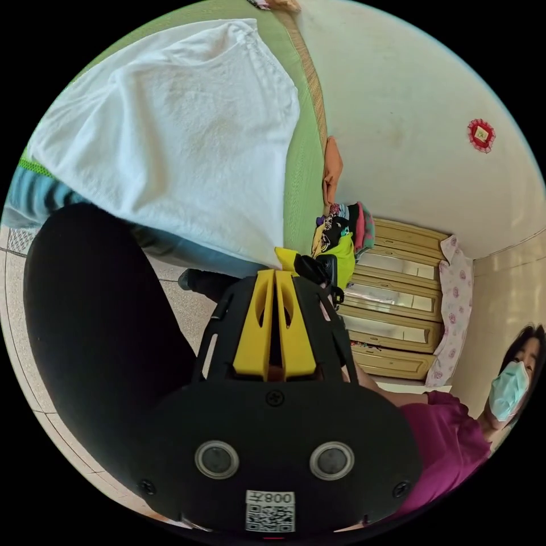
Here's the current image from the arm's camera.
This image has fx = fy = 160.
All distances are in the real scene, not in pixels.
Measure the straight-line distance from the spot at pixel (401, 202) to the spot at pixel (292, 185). 1534 millimetres
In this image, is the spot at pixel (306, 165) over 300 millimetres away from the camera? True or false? true
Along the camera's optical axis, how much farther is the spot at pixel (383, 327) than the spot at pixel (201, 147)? 1351 millimetres
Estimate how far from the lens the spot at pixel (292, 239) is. 440 millimetres
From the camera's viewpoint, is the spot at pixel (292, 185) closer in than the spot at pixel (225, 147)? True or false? false
